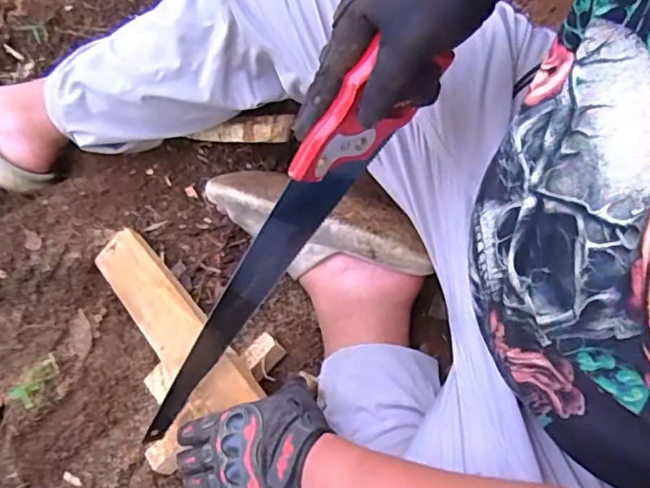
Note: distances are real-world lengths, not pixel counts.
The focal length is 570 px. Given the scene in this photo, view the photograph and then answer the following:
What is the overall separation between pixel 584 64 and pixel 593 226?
0.284ft

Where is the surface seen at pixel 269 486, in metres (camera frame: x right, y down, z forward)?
(-0.044, 0.190, 0.443)

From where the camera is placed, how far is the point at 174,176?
2.463 ft

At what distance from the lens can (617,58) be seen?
11.61 inches

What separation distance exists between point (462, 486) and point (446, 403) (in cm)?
14.8

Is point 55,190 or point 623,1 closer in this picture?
point 623,1

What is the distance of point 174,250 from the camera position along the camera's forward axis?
722 mm

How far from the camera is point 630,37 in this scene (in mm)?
289

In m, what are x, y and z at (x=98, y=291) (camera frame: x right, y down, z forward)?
(-0.285, 0.059, 0.704)

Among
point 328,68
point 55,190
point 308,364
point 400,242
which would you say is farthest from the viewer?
point 55,190

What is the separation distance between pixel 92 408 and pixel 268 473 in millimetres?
332

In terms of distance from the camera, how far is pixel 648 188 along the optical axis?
0.917ft

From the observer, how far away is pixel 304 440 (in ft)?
1.435

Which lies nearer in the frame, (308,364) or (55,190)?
(308,364)

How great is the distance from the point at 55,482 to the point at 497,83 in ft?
2.160

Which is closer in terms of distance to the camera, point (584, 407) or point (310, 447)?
point (584, 407)

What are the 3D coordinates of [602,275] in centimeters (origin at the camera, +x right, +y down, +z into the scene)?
(14.9, 1.7, 30.8)

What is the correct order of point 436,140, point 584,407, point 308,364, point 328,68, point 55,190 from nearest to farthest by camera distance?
point 584,407 → point 328,68 → point 436,140 → point 308,364 → point 55,190

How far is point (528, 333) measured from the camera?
37.9 cm

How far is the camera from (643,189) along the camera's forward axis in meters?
0.283

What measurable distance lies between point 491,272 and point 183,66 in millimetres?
424

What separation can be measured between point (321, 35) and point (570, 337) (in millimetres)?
379

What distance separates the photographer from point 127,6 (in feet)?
2.725
